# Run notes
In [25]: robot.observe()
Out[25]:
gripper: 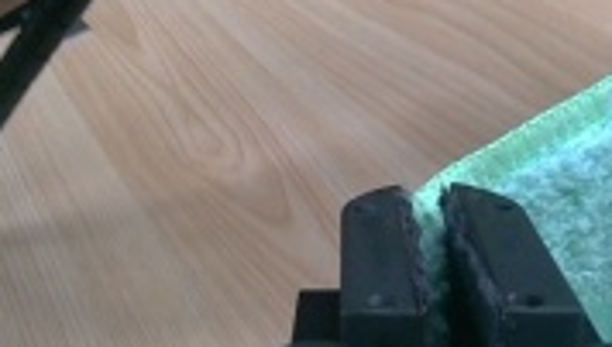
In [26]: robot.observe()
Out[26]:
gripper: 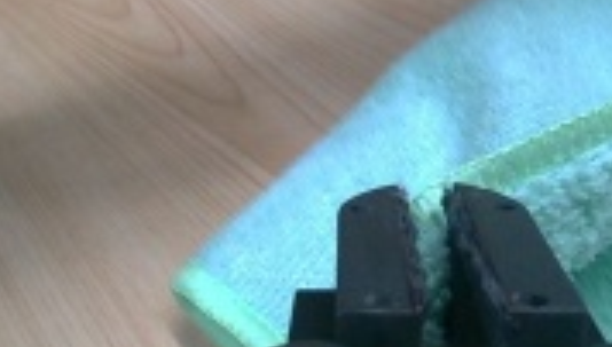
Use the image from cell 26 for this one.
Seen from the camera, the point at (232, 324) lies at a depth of 16 centimetres.
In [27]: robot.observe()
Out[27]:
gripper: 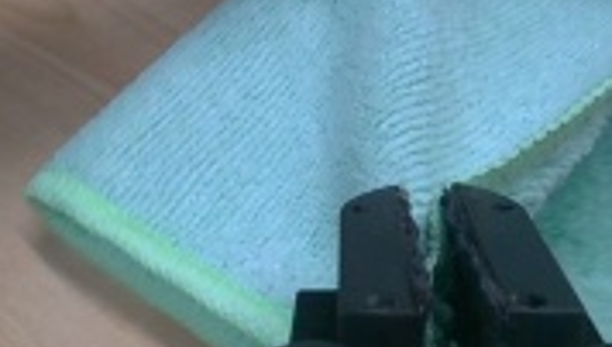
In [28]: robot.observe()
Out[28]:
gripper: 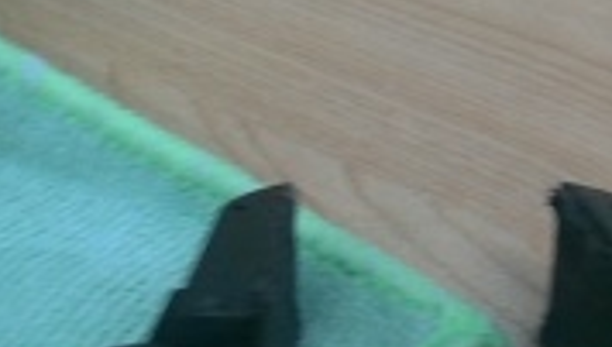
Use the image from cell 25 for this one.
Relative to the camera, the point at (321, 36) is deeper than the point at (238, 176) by 6 centimetres.
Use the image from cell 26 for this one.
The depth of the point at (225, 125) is 22 centimetres.
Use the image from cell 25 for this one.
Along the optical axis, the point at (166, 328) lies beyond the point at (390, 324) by 15 centimetres.
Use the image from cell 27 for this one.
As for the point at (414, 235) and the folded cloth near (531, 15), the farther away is the folded cloth near (531, 15).
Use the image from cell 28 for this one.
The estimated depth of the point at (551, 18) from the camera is 14 centimetres.
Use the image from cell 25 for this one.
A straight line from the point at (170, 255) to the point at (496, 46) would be 16 centimetres long.
